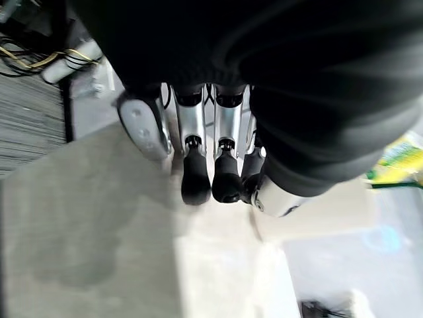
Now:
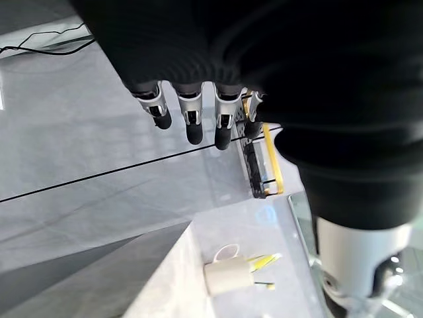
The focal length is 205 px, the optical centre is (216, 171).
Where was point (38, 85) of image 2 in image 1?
hidden
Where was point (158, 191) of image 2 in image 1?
hidden
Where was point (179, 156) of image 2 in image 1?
hidden
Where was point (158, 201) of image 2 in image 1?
hidden
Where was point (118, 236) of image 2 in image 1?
hidden
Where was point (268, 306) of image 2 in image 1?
[363, 283]
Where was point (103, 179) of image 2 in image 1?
hidden
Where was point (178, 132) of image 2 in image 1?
hidden
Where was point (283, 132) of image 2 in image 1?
on the gripper
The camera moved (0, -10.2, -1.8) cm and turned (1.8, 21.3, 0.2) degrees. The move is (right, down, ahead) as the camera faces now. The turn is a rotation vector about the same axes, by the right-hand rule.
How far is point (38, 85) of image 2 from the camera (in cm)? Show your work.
Match in image 1: hidden, so can't triangulate
Estimated depth ≈ 58.9 cm
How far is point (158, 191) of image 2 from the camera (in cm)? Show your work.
Match in image 1: hidden, so can't triangulate
Estimated depth ≈ 59.0 cm
